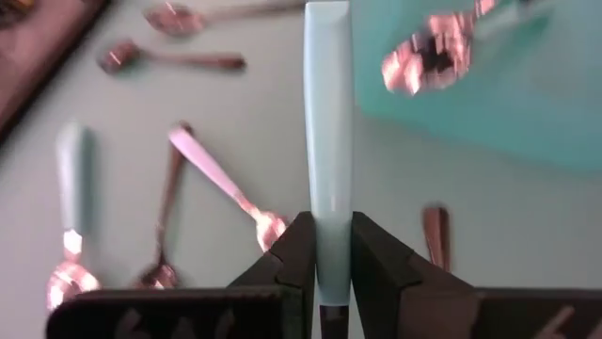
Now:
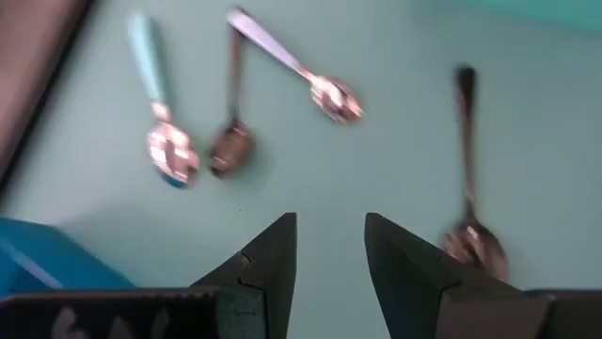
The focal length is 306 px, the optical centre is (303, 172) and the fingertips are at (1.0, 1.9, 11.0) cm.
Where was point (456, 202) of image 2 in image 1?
out of view
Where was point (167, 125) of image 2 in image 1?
[78, 266]
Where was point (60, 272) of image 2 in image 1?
out of view
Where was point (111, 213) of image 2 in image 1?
out of view
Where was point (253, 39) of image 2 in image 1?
[193, 163]
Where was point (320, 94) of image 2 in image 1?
[265, 234]
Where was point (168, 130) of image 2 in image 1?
[78, 271]
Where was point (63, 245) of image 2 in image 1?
out of view
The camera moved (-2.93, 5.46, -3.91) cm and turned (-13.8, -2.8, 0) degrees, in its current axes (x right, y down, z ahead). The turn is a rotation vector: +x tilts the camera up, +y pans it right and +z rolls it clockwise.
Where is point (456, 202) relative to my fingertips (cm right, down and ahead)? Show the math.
Same point in image 1: out of view, so can't triangulate
Estimated depth ≈ 21.3 cm
Right of the camera = (x - centre x) * depth / focal length = (456 - 303) * 21.3 / 306 = 10.7 cm
Down from the camera = (y - centre y) * depth / focal length = (202 - 172) * 21.3 / 306 = 2.1 cm
From the fingertips = (right, down, depth) - fingertips = (10.7, 2.1, 21.3) - (1.0, 1.9, 11.0) = (9.7, 0.2, 10.3) cm
Would closing now pinch that exact spot? no
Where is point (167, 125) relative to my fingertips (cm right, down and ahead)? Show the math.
Same point in image 1: (78, 266)
Lens distortion: small
Without the rotation = (78, 266) rotated by (13.8, 2.8, 0) degrees = (109, 188)
Parallax in y = 188 - 125 = 63 px
Pixels from centre = 188 - 172 = 16 px
Depth = (focal length * move down - pixels from centre * move ahead) / parallax = (306 * 5.46 - 16 * (-3.91)) / 63 = (1670.76 - (-62.56)) / 63 = 1733.32 / 63 = 27.5 cm
Right of the camera = (x - centre x) * depth / focal length = (167 - 303) * 27.5 / 306 = -12.2 cm
Down from the camera = (y - centre y) * depth / focal length = (125 - 172) * 27.5 / 306 = -4.2 cm
From the fingertips = (right, down, depth) - fingertips = (-12.2, -4.2, 27.5) - (1.0, 1.9, 11.0) = (-13.2, -6.1, 16.5) cm
Would closing now pinch that exact spot? no
